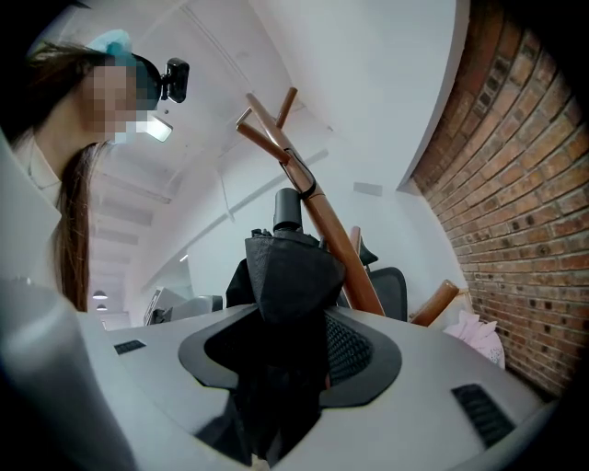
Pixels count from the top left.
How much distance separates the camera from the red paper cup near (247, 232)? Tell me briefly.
I don't see a red paper cup.

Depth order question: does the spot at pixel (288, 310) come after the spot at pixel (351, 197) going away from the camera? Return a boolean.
false

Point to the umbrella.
(290, 277)

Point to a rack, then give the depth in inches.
(322, 212), 6.2 in

